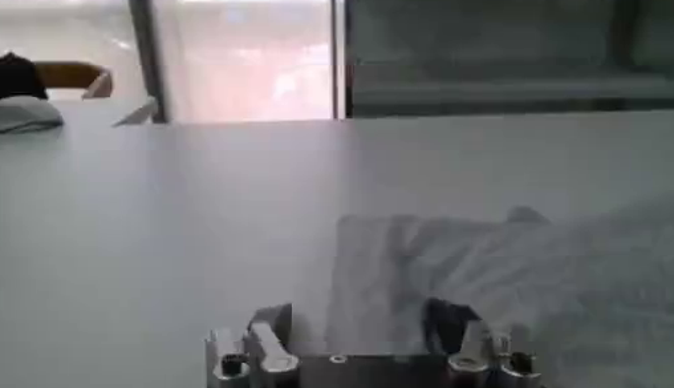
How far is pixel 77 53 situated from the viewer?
1661 mm

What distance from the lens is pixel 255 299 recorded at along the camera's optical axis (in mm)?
247

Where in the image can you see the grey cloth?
(600, 279)

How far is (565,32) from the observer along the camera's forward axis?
1.45 m

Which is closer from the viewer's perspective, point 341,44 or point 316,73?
point 341,44

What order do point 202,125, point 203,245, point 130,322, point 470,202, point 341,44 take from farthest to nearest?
point 341,44, point 202,125, point 470,202, point 203,245, point 130,322

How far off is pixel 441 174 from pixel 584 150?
162 mm

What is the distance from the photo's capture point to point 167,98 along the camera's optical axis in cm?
173.4

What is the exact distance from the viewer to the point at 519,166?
408mm

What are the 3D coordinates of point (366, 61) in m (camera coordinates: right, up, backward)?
(0.084, 0.370, -1.237)

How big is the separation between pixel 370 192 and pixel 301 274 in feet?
0.39

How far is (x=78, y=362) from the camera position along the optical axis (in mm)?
207

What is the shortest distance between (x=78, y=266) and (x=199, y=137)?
0.24 m

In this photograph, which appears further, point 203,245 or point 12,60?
point 12,60

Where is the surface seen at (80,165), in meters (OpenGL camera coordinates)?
(-0.252, 0.028, -0.425)

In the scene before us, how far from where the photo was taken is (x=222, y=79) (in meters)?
1.70

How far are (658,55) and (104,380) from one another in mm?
1589

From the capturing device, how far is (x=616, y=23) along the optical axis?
143.9 centimetres
